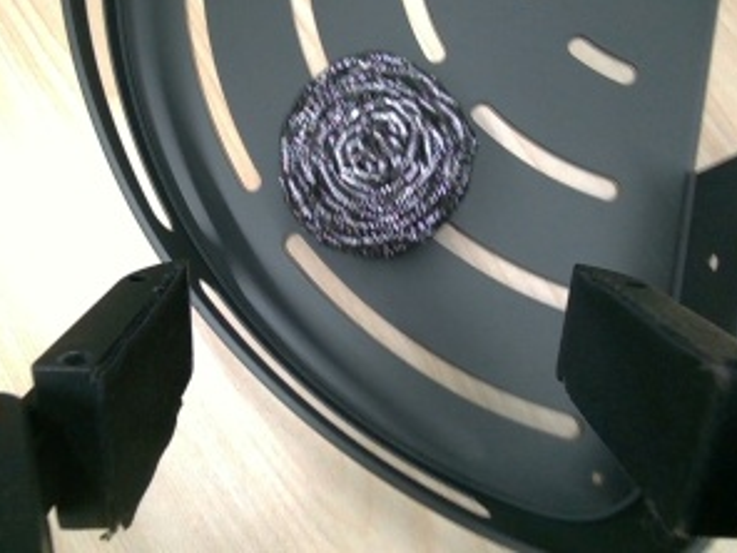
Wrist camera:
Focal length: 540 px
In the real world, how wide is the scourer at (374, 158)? 5.7 cm
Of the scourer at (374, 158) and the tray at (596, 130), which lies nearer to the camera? the scourer
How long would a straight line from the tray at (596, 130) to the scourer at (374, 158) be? 8.7 cm
